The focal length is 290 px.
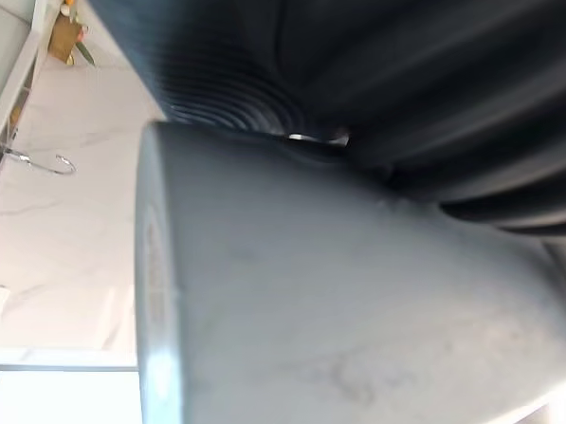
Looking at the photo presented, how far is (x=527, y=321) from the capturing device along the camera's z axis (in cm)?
7.2

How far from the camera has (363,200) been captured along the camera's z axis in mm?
67

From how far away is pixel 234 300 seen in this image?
0.053 m

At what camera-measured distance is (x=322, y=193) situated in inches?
2.56

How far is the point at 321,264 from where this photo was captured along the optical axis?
6.0 cm

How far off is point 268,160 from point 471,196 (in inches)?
1.82

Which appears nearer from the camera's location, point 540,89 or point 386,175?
point 540,89

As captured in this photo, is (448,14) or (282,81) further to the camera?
(282,81)

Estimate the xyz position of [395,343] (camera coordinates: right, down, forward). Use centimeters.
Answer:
(2.4, 2.8, 5.9)

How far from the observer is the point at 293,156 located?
6.8 centimetres

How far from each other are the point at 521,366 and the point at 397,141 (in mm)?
66

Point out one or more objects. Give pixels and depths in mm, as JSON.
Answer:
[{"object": "cup", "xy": [319, 322], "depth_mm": 56}]

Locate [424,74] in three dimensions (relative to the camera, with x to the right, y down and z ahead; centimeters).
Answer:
(2.6, -2.5, 5.2)

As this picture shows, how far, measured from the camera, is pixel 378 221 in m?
0.066

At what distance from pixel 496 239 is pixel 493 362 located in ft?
0.101

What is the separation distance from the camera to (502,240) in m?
0.074
